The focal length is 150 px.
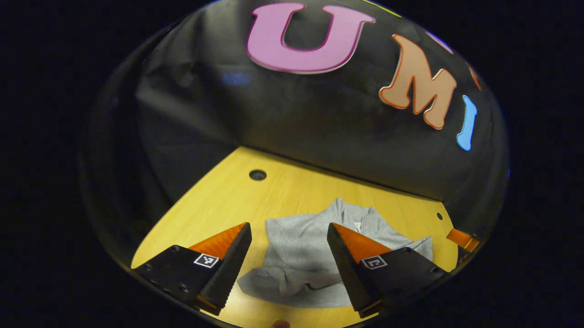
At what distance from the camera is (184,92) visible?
265 millimetres

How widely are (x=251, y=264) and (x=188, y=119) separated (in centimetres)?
43.8

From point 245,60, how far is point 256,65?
0.102ft

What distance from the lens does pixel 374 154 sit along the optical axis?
1.144ft

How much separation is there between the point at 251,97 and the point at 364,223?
1.439 feet

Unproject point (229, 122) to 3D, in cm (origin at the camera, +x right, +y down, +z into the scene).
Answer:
(-16.7, -13.2, 34.9)

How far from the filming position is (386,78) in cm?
20.5

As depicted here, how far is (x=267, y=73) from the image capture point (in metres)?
0.248

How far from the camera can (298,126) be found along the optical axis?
336 mm

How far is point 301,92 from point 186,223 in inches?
15.80

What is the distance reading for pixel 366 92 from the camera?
242 mm

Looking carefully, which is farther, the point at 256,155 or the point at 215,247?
the point at 256,155

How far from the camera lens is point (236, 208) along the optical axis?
0.983 feet

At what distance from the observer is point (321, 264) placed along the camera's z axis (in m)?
0.206

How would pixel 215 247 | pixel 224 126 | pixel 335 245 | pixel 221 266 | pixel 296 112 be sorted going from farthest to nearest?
pixel 224 126 → pixel 296 112 → pixel 335 245 → pixel 215 247 → pixel 221 266

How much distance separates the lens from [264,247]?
0.237m

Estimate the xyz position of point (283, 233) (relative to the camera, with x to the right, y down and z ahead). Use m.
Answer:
(-0.017, 0.151, 0.257)

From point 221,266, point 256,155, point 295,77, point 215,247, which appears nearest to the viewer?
point 221,266

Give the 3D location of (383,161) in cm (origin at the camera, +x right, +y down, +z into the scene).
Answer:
(26.0, -1.3, 35.8)

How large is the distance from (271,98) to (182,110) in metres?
0.266

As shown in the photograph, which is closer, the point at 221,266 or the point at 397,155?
the point at 221,266

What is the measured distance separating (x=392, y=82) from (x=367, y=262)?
1.148 ft

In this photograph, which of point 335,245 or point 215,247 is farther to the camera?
point 335,245
